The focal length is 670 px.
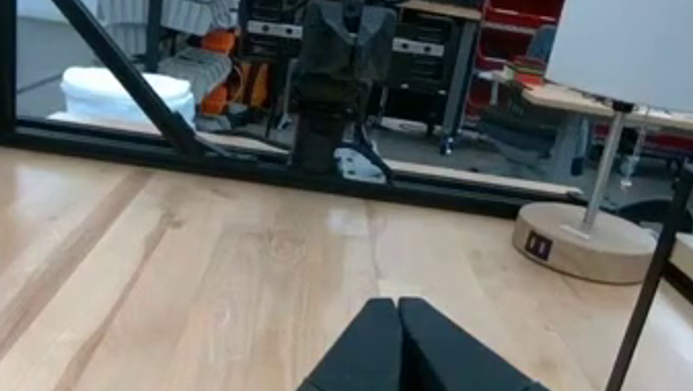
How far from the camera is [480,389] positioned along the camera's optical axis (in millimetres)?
72

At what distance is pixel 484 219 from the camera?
0.763 m

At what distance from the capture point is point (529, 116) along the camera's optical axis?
3.482 m

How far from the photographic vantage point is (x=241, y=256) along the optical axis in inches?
22.09

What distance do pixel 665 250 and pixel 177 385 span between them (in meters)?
0.270

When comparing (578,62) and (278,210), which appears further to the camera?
(278,210)

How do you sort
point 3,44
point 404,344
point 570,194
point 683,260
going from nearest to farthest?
point 404,344, point 683,260, point 3,44, point 570,194

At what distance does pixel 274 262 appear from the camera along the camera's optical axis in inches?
21.99

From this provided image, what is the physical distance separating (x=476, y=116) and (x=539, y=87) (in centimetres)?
195.6

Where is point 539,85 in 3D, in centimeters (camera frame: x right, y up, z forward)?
(77.2, 43.9, 269.1)

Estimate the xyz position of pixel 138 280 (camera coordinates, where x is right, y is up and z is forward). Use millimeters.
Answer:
(-156, -64, 492)

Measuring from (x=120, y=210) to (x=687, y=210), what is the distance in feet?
1.547

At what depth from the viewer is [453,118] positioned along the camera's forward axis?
176.29 inches

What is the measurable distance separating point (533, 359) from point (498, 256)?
0.192m

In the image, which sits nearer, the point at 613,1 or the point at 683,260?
the point at 683,260

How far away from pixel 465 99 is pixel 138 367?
4.306 m

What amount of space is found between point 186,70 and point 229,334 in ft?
8.416

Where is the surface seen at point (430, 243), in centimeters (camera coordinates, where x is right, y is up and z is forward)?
(8.3, -4.8, 65.9)

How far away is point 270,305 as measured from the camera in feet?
1.599

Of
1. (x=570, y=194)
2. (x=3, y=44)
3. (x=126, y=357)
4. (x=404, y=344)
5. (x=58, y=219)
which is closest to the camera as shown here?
(x=404, y=344)

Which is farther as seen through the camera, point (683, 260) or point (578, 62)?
point (578, 62)

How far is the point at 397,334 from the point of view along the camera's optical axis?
8.9 centimetres

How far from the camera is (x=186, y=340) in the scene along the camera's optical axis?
424mm
